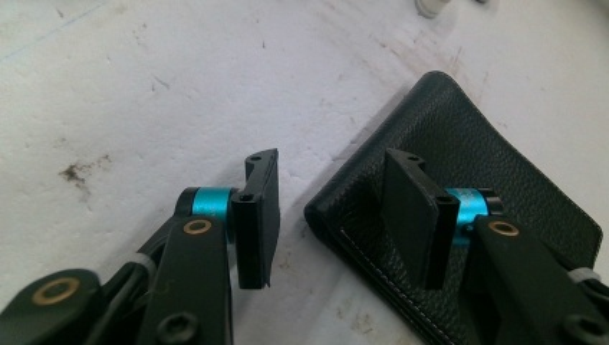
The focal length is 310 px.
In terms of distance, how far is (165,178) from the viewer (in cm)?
10.0

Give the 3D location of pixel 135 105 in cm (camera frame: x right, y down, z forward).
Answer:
(-5.7, -2.3, 10.5)

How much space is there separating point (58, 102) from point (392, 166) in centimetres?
10.5

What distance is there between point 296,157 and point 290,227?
2.8cm

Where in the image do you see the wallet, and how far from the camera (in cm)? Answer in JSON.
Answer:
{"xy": [460, 158], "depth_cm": 13.0}

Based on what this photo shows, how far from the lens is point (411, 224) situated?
0.082m

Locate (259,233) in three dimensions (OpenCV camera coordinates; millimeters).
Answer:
(-10, 14, 71)

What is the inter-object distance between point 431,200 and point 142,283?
0.212 feet

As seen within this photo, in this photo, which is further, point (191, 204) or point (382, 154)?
point (382, 154)

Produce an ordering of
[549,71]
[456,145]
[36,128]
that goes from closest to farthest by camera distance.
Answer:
[36,128] < [456,145] < [549,71]

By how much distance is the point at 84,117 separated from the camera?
97 millimetres

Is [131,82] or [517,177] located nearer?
[131,82]

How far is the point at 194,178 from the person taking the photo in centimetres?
10.3

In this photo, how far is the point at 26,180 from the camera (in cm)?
8.6

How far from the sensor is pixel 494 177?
0.136 metres

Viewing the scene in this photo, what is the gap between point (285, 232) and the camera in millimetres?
107

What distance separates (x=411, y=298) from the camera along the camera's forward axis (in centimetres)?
9.4

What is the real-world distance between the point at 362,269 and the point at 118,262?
0.071m
